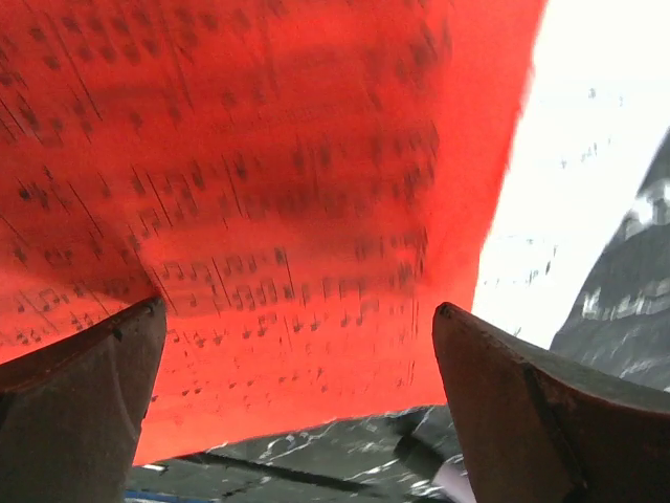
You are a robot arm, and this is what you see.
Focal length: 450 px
What distance is there between the red sheet at pixel (183, 189) and the white sheet at pixel (592, 157)? 10.7 cm.
Compared with the white sheet at pixel (592, 157), is point (565, 446) closer to the camera? (Y/N) Y.
Measure point (635, 363) to point (273, 331), straight line. 19.2 cm.
In terms of distance to the camera, which is greater: the red sheet at pixel (183, 189) or point (273, 331)? Point (273, 331).
Tell me which of point (635, 363) and point (108, 144) is more distant from the lens. Point (635, 363).
